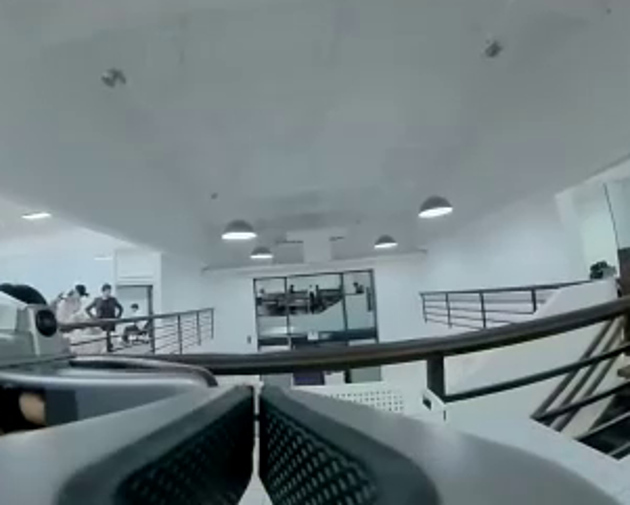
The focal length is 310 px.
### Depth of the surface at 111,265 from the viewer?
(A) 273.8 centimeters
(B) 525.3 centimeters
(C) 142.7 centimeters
B

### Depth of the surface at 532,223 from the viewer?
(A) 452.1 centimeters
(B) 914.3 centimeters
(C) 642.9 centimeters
A

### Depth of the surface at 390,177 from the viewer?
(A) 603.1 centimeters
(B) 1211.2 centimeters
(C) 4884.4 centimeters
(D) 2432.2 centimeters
A

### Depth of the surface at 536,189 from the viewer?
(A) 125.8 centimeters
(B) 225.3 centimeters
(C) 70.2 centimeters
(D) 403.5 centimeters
D

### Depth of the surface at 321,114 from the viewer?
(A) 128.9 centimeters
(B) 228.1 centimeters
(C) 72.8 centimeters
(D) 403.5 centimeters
D

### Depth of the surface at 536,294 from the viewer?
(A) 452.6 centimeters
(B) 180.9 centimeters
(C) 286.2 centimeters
A

